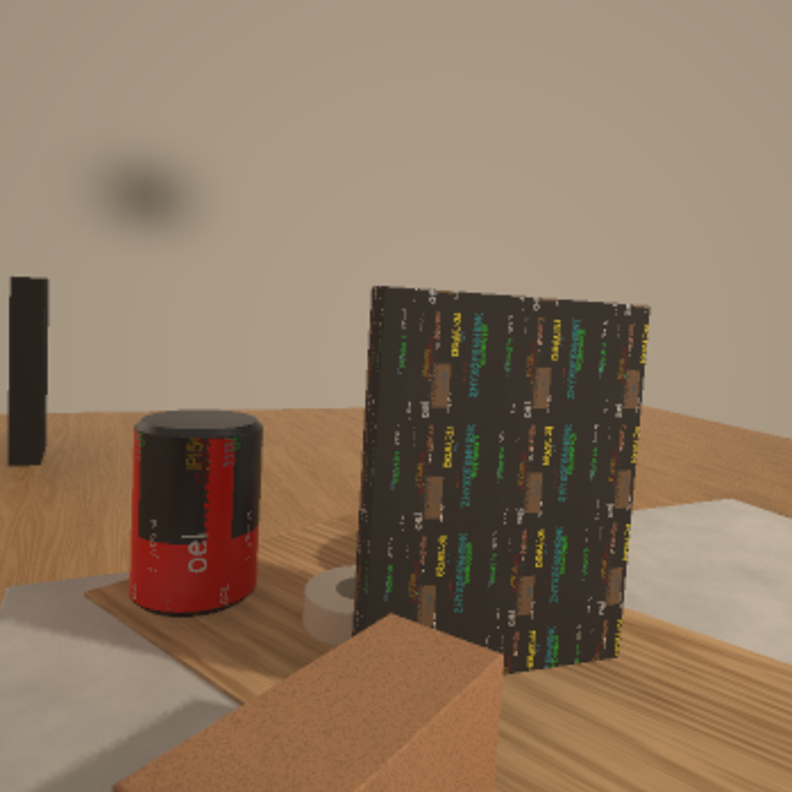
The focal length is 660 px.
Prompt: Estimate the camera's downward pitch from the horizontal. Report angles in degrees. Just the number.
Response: 8

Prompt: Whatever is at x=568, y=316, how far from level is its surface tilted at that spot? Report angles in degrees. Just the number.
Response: 90

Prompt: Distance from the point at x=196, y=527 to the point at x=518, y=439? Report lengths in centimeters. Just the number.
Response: 19.1

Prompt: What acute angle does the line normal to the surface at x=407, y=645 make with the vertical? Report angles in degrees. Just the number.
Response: 0

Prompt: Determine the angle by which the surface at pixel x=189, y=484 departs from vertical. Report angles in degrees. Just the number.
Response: 0

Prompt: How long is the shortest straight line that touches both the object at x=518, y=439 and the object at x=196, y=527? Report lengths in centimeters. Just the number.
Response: 9.4

